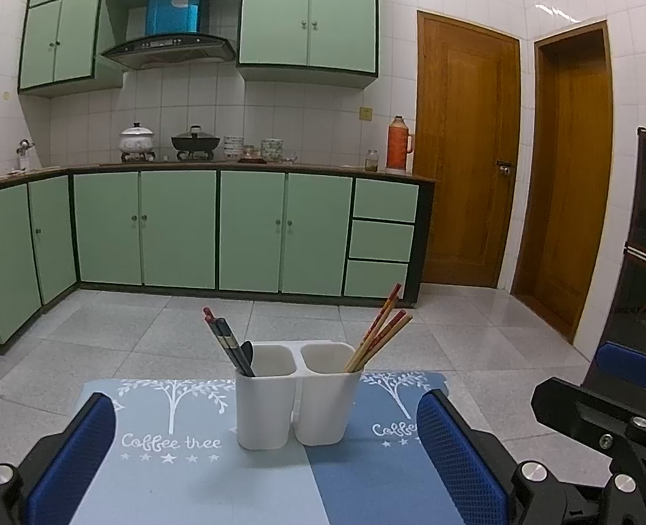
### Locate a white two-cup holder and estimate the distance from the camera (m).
column 297, row 396, 0.41 metres

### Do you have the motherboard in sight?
no

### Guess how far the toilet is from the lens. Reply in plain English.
I can't spot any toilet.

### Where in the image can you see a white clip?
I don't see the white clip anywhere in the frame.

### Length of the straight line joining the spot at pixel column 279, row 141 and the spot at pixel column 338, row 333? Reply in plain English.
The 3D distance between the spot at pixel column 279, row 141 and the spot at pixel column 338, row 333 comes to 1.10 metres.

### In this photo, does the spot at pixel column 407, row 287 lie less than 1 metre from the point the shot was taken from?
no

